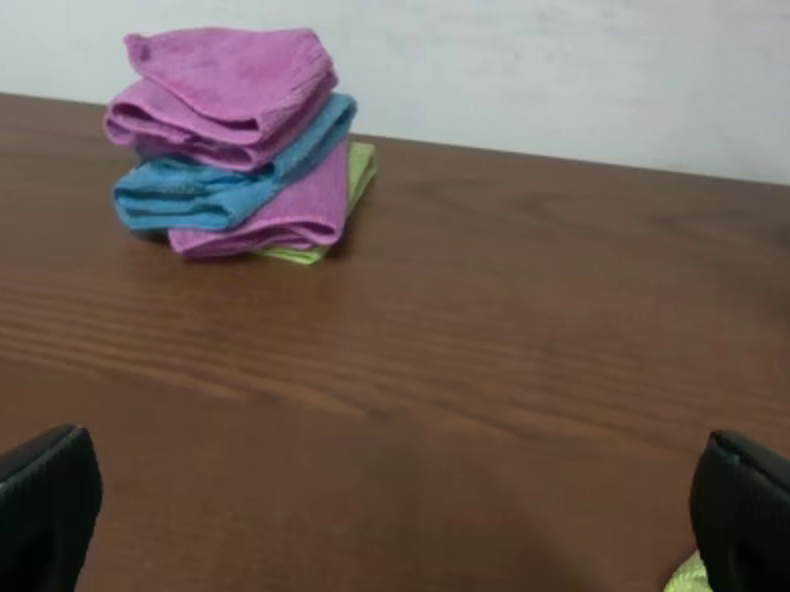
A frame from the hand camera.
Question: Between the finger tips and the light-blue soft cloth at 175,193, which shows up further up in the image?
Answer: The light-blue soft cloth at 175,193

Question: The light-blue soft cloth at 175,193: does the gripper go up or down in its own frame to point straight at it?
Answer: down

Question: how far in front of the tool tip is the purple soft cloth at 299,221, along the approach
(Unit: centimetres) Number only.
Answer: 29.9

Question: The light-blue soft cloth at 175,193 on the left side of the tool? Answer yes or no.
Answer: Yes

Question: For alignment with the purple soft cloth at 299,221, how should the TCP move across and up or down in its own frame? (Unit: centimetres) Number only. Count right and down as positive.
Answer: (-5.7, 10.1)

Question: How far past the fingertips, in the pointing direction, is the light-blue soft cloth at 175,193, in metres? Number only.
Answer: 0.304

